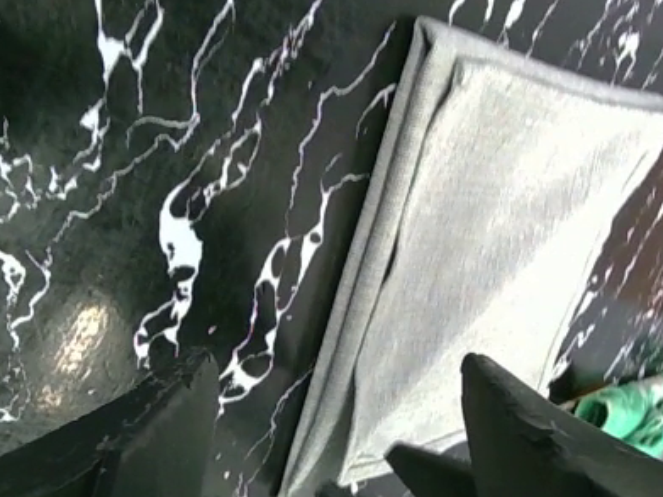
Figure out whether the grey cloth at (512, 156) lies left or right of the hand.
right
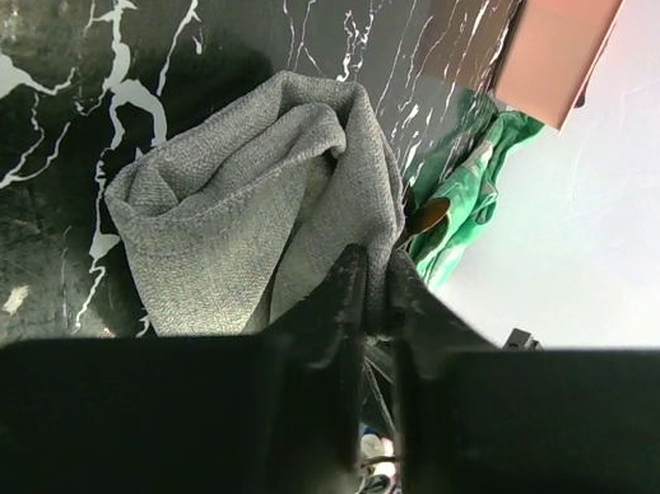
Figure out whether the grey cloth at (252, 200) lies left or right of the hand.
left
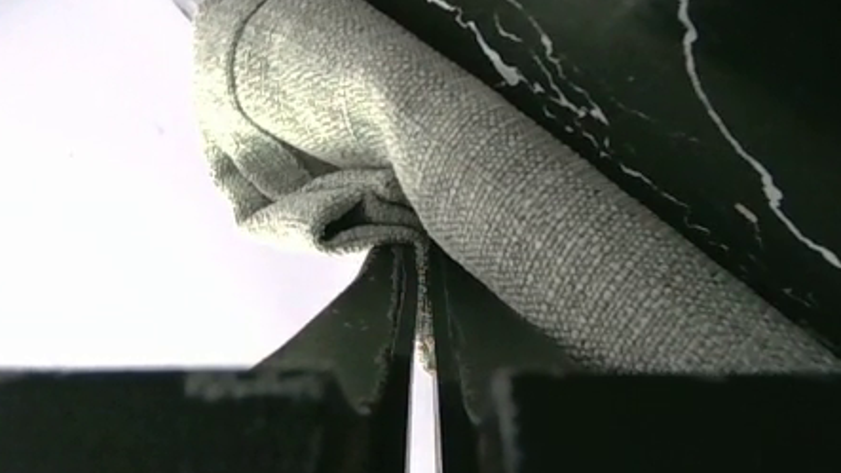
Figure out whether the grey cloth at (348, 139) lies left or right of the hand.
left
